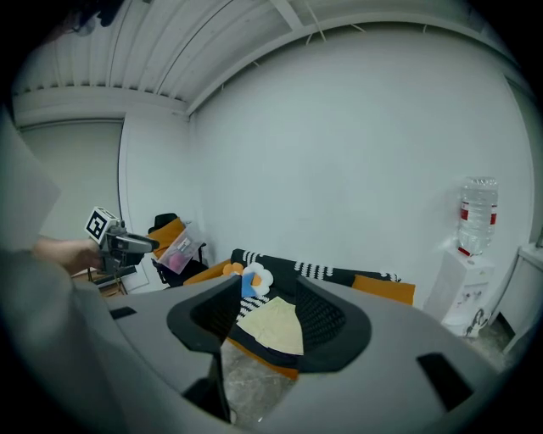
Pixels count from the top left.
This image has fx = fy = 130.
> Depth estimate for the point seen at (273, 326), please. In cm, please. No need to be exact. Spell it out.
seventy centimetres
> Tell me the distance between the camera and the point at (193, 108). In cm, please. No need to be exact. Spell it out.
one hundred forty-eight centimetres
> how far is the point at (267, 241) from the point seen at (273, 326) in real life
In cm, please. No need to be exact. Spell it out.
seventy-two centimetres
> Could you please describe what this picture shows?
A wide-angle view from a gripper shows its dark jaws in front of a couch with a dark, striped cover and a pale yellow cloth, with a water dispenser to the right and a hand holding another gripper device to the left.
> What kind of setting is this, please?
An indoor room with plain white walls.
